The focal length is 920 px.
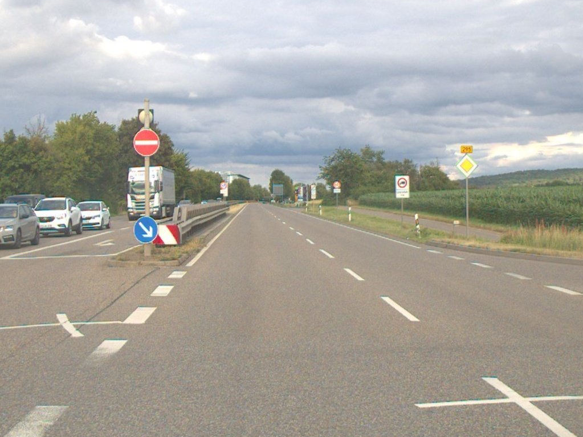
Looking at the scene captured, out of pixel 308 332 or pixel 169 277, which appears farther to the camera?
pixel 169 277

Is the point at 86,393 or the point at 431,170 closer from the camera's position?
the point at 86,393

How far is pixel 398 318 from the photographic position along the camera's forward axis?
12.4 meters

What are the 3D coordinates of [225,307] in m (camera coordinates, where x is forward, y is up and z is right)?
(13.21, -1.22, -0.94)

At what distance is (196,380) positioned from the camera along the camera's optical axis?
801 cm

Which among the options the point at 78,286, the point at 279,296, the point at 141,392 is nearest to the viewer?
the point at 141,392

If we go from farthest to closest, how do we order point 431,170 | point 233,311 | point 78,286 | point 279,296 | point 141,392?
point 431,170
point 78,286
point 279,296
point 233,311
point 141,392

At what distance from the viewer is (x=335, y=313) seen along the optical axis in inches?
500

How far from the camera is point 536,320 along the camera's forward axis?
12.4 m

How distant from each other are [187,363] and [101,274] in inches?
410

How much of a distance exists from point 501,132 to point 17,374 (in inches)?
1038

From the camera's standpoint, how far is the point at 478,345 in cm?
1011

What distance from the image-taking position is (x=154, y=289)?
1554 cm

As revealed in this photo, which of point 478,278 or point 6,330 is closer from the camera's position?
point 6,330

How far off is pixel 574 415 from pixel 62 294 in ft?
32.5

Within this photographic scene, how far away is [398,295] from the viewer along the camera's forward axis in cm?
1515

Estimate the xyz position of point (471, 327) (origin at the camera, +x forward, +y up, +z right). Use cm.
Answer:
(1164, -130, 226)

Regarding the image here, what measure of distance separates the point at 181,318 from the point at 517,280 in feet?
29.6

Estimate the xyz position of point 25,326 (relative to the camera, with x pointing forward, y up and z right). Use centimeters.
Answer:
(1130, -126, -327)

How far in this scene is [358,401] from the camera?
287 inches

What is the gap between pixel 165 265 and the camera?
20321mm

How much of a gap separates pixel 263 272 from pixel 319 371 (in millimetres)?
11090

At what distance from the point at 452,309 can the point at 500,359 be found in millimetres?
4252
